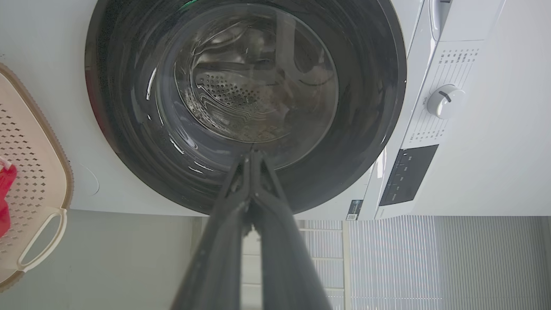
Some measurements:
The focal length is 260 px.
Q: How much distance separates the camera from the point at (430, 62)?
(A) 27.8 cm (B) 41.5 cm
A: B
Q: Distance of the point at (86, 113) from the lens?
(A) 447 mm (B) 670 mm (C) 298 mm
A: A
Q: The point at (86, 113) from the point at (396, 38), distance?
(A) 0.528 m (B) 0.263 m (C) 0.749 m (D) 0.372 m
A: A
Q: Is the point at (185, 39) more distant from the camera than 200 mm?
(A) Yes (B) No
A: A
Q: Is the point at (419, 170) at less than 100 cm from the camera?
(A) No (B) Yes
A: B
